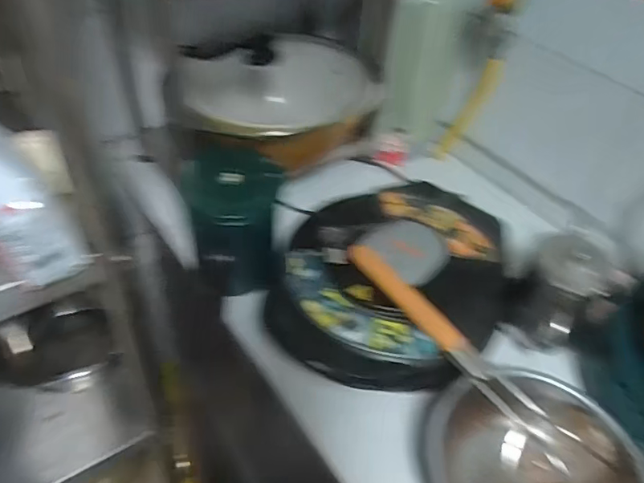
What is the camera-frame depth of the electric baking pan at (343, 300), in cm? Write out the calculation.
Opposite edges: (264, 305), (503, 303)
Actual size across the line of sight ~ 32.3 cm
Size in the image = sqrt((503 - 264)**2 + (305 - 303)**2) = 239 px
Focal length ~ 500 px
Distance from the camera = focal length * actual size / size in the image = 500 * 32.3 / 239 = 67.6 cm
